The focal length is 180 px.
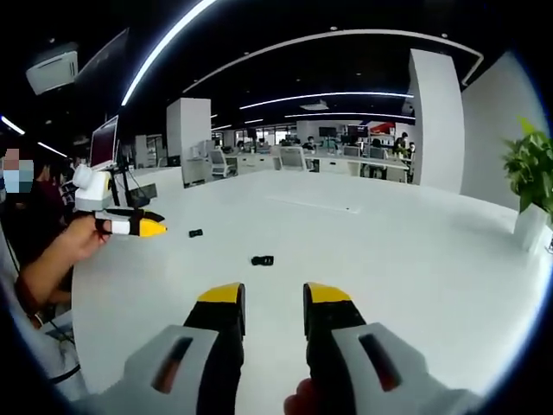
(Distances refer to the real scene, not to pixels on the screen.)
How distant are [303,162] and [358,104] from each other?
11.594ft

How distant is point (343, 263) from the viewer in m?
0.254

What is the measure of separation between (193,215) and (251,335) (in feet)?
1.248

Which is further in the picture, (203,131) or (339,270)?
(203,131)

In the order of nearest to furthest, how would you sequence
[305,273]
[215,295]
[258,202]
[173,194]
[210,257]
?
[215,295] < [305,273] < [210,257] < [258,202] < [173,194]

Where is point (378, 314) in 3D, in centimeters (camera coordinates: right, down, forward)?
(11.3, 12.0, 15.4)

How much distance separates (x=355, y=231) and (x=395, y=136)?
5.287 m

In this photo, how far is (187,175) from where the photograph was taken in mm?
4305

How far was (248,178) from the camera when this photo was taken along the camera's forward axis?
0.922 m

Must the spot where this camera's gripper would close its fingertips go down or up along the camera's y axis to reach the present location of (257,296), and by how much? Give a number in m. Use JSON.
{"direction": "down", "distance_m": 0.053}

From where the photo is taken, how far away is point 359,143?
154.08 inches

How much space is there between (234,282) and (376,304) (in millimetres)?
182

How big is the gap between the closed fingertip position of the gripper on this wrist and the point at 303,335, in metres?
0.074

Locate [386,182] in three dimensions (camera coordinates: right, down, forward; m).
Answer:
(0.552, -0.120, 0.788)

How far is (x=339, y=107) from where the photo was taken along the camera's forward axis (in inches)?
177.00

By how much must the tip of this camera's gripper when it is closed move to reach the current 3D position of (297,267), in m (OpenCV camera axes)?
(0.020, 0.032, 0.125)

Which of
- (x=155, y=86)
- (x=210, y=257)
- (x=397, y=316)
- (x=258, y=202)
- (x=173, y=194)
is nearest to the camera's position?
(x=397, y=316)

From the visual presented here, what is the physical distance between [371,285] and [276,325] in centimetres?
13.1

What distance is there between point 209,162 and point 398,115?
5.127 m

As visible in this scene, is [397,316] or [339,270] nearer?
[397,316]

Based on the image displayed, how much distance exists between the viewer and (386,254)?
260 millimetres

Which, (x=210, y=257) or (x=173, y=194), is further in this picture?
(x=173, y=194)

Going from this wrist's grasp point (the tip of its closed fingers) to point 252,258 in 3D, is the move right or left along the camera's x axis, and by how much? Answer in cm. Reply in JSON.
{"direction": "left", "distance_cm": 4.7}

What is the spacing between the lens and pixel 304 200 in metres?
0.551

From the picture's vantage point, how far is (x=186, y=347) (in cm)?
4.6

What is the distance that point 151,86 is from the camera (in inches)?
109.18

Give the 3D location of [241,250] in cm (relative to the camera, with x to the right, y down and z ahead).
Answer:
(-5.8, 7.3, 30.0)
